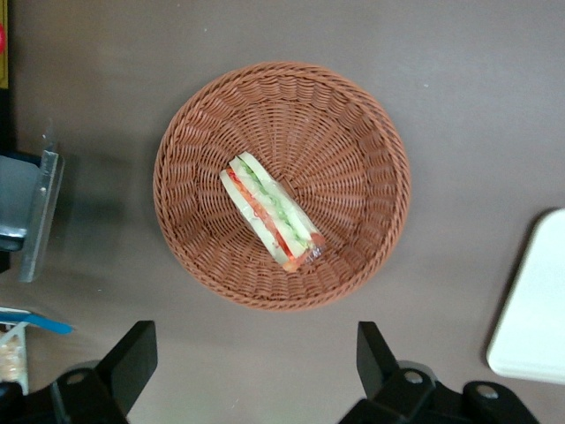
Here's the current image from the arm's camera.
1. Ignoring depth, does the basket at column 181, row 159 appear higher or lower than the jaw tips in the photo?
Higher.
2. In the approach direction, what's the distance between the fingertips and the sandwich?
19.7 cm.
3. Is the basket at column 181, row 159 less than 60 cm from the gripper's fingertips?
Yes.
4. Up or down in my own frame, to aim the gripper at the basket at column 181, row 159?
Up.
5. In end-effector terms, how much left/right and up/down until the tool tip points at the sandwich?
Right 0.0 cm; up 2.3 cm.
